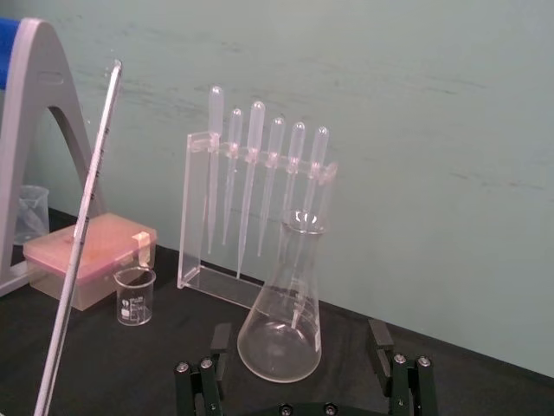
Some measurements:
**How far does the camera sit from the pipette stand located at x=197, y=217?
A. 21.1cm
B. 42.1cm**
B

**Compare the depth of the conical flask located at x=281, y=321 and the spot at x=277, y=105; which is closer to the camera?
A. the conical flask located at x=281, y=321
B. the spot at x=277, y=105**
A

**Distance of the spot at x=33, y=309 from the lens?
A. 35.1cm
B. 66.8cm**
A

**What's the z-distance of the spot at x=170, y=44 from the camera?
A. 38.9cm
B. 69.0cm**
B

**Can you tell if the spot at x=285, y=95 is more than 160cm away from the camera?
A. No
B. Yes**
A

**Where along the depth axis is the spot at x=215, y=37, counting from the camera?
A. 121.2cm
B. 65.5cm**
B

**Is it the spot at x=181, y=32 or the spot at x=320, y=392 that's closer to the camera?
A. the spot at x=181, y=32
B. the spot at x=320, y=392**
B

